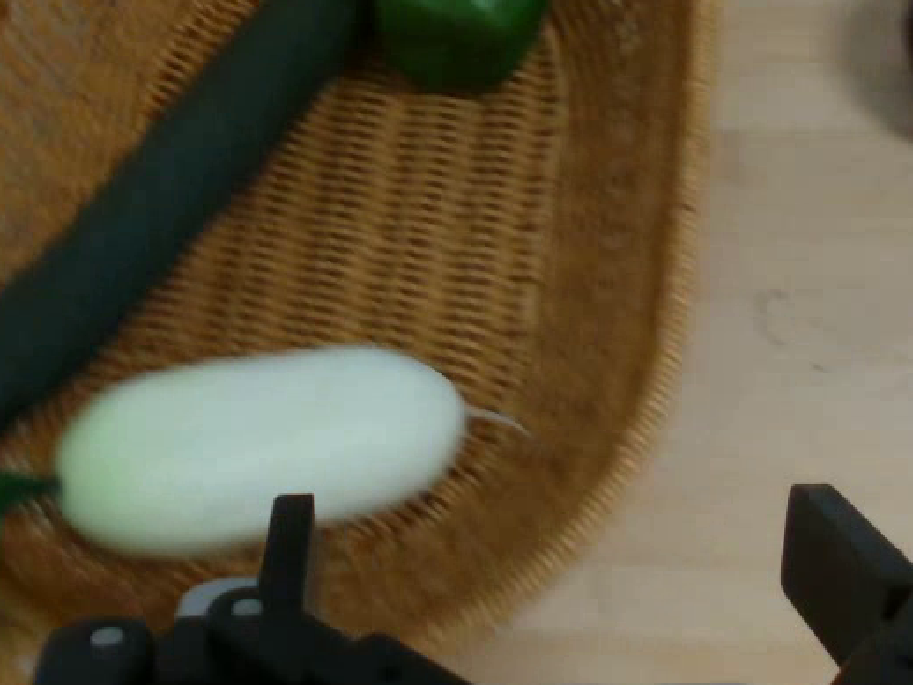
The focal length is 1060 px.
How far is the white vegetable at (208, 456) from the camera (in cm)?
33.6
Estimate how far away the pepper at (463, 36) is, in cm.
40.3
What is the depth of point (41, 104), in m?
0.424
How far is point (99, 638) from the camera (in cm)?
12.8
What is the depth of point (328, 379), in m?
0.335
